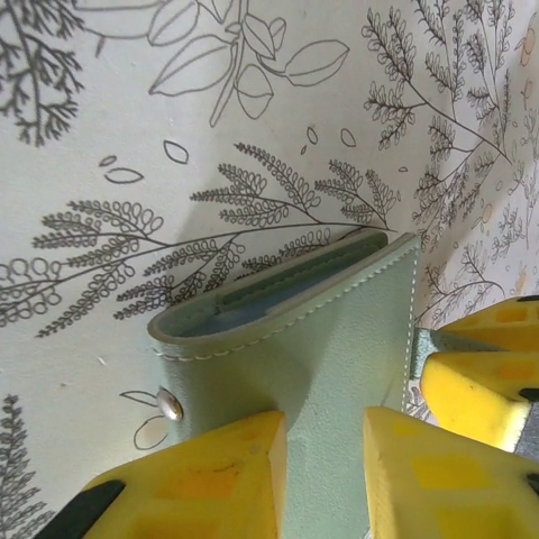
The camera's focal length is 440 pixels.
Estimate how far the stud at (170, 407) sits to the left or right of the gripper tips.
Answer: 30 mm left, approximately.
